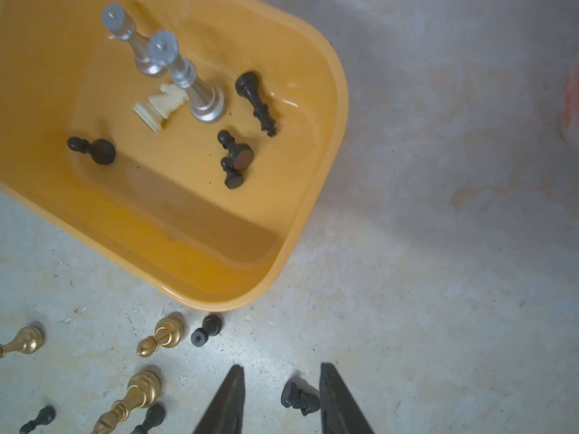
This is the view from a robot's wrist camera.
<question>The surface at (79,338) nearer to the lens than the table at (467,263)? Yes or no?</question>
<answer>no</answer>
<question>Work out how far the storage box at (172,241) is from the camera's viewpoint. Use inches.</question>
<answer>approx. 7.9 inches</answer>
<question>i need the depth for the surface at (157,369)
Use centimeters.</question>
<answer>approx. 21.7 centimeters</answer>
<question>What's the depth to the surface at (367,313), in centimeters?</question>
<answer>approx. 19.2 centimeters</answer>
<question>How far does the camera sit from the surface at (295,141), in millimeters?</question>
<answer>approx. 198 millimeters</answer>
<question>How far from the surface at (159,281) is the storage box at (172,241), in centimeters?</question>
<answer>approx. 6.1 centimeters</answer>
